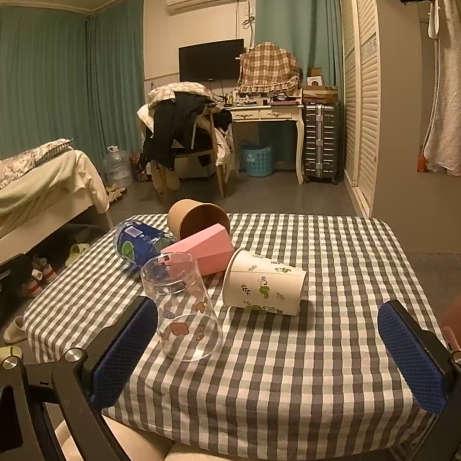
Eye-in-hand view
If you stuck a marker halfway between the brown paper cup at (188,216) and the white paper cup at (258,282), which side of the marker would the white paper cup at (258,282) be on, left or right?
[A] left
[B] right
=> B
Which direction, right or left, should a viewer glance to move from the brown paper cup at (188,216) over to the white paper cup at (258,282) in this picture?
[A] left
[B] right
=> B
